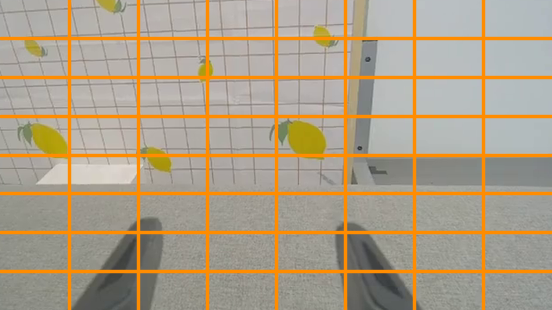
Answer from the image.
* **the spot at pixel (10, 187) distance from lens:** 43.4 centimetres
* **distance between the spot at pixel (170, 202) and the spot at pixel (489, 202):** 28.1 centimetres
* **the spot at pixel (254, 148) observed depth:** 88.9 centimetres
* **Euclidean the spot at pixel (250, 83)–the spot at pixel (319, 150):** 18.7 centimetres
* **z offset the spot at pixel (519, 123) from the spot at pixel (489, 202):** 62.6 centimetres
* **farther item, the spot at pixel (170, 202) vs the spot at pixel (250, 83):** the spot at pixel (250, 83)
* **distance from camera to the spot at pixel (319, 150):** 87.9 centimetres
